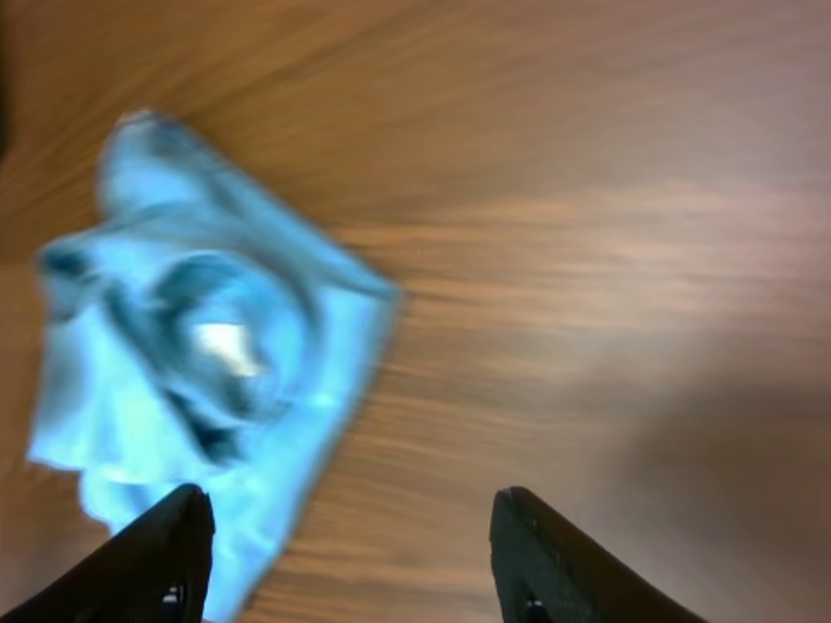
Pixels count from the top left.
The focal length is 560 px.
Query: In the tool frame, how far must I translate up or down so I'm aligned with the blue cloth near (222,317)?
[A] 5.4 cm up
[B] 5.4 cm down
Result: B
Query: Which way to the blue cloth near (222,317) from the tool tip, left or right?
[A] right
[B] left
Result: B
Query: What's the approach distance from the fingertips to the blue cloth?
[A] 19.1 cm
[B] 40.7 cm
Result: A
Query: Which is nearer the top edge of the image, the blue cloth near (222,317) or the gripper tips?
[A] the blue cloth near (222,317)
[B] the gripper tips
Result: A
